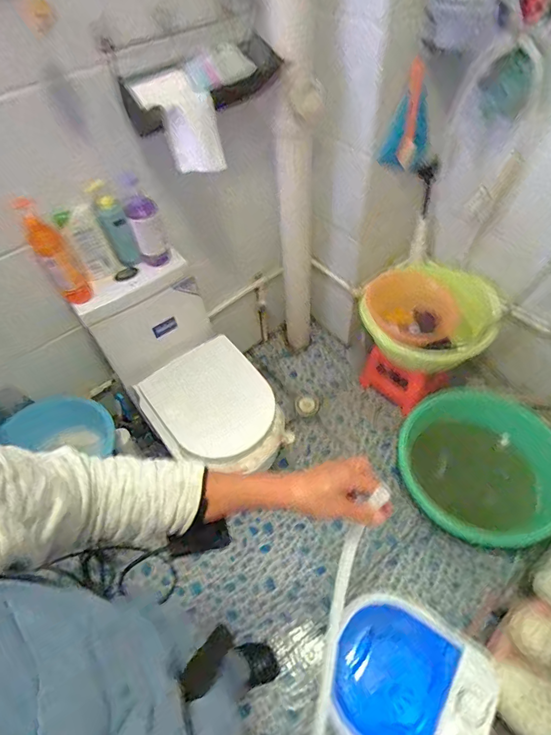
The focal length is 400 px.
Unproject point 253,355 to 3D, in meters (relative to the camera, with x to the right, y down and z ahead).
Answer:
(-0.115, -0.060, 2.056)

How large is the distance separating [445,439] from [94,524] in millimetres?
1483

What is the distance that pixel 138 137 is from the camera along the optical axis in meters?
1.10

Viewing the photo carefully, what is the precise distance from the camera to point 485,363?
161.6cm

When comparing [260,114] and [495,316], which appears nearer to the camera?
[260,114]

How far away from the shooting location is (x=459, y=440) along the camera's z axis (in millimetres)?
1565

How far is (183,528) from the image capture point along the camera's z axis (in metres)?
0.42

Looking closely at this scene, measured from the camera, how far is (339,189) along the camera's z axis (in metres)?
1.56

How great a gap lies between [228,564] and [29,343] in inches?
39.98

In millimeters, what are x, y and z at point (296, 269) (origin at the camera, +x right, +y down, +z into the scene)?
(96, -452, 1848)

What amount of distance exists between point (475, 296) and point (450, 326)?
0.16 metres

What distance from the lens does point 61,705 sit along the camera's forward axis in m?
0.21

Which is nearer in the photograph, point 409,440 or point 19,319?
point 19,319

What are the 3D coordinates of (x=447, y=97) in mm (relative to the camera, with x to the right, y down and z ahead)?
(493, -776, 1147)

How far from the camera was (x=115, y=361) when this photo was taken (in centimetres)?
137.3

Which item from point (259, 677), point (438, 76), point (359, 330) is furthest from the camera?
point (359, 330)

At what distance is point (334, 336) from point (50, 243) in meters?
1.33

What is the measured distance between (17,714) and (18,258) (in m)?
1.12

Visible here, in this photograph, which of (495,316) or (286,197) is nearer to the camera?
(495,316)

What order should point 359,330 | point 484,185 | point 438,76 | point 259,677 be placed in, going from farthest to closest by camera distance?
1. point 359,330
2. point 484,185
3. point 259,677
4. point 438,76

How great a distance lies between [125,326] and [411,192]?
1125mm

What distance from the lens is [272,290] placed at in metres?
1.88

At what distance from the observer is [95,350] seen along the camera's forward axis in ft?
4.53
